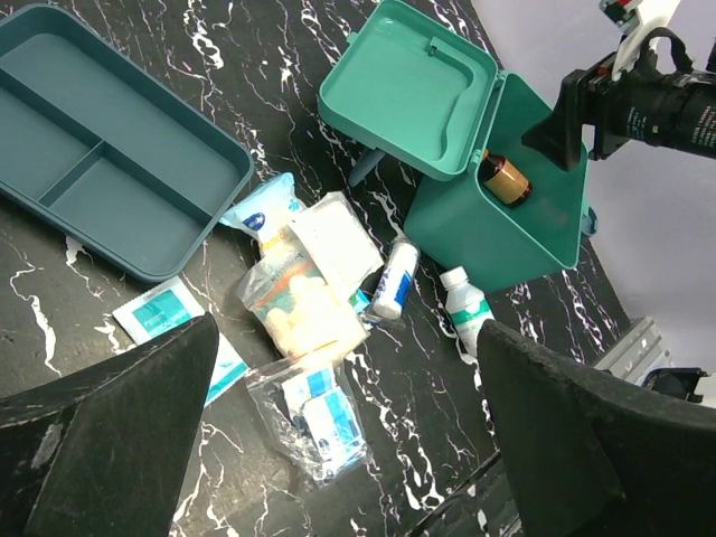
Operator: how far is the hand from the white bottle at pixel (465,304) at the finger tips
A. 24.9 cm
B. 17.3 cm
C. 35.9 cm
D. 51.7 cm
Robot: C. 35.9 cm
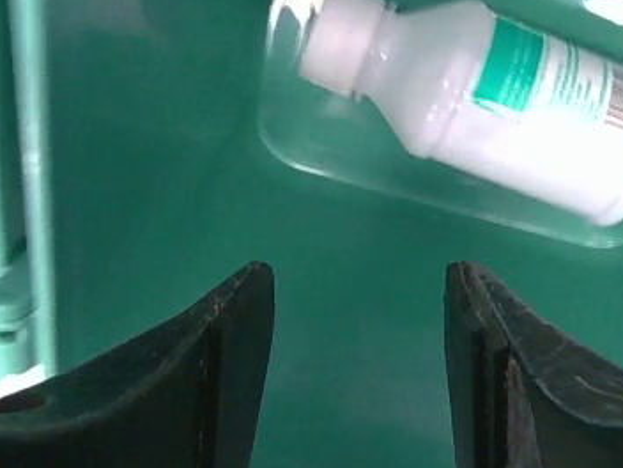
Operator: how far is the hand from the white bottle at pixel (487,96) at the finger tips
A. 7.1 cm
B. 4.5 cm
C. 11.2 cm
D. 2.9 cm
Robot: A. 7.1 cm
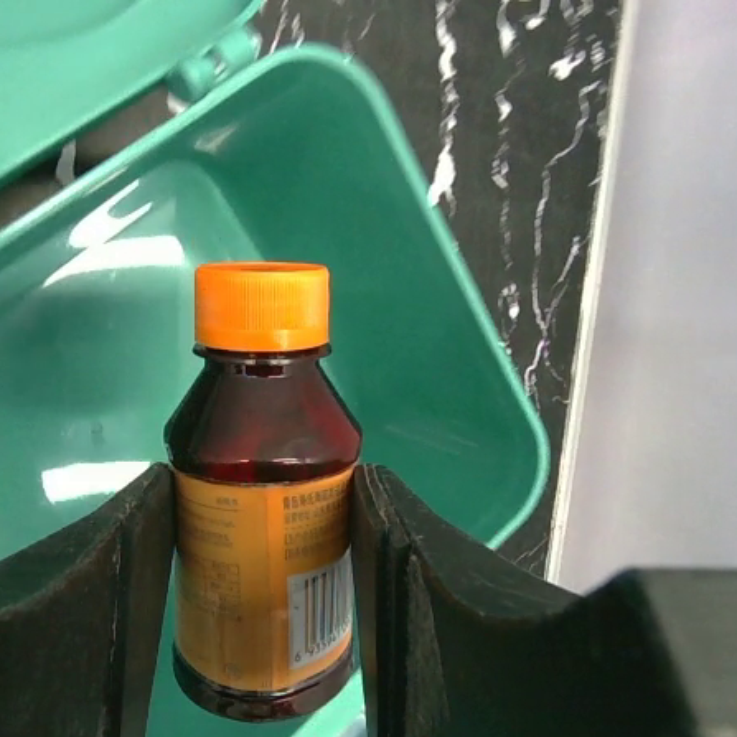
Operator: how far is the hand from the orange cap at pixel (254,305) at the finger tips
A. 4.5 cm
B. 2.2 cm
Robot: A. 4.5 cm
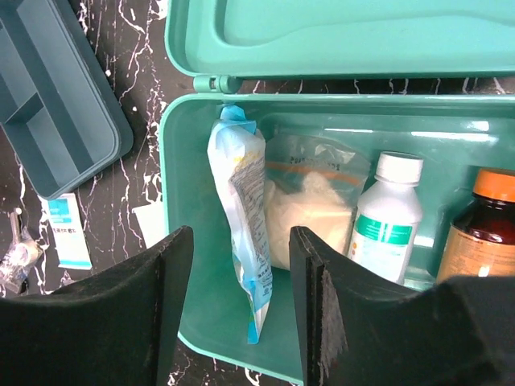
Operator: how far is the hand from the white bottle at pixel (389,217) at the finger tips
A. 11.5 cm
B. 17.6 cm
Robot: A. 11.5 cm
